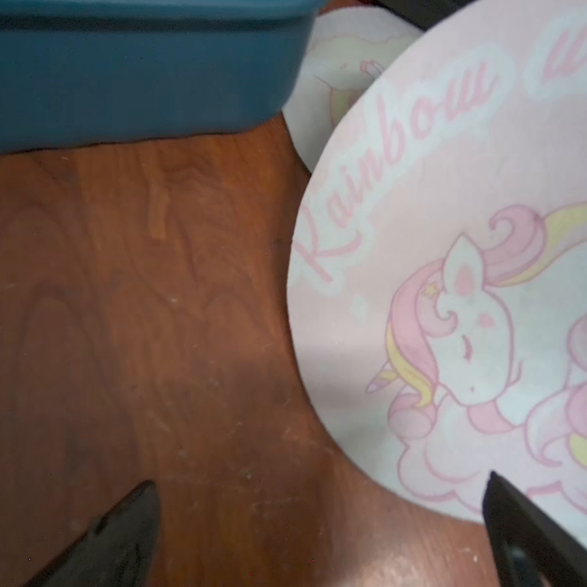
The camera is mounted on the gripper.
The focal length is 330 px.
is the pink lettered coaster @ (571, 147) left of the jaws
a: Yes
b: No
b
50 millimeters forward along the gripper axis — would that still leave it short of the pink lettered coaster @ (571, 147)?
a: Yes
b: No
a
